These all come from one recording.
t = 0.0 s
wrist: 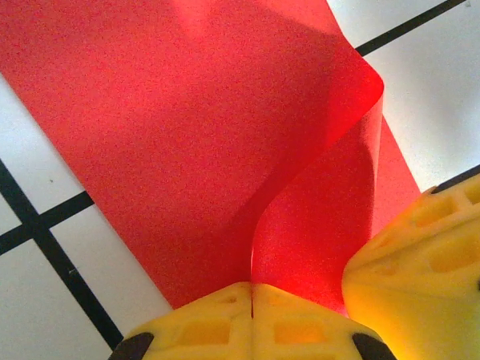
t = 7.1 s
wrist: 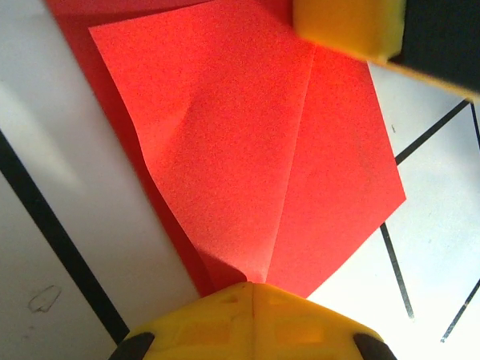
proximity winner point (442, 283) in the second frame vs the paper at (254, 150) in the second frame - the paper at (254, 150) in the second frame
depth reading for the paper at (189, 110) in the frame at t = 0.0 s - 0.090 metres
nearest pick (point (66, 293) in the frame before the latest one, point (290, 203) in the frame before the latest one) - point (66, 293) in the frame before the latest one
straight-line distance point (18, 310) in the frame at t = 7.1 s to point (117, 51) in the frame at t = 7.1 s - 0.061 metres
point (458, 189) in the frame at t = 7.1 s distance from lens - 0.167 metres
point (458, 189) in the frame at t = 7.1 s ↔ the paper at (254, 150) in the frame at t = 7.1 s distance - 0.134 metres
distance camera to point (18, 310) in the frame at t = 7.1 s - 0.066 metres
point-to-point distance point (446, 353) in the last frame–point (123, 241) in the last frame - 0.178 metres
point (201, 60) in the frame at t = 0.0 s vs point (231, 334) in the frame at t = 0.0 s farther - point (201, 60) in the frame at t = 0.0 s
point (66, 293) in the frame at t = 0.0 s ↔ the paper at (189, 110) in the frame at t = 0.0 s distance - 0.056 metres
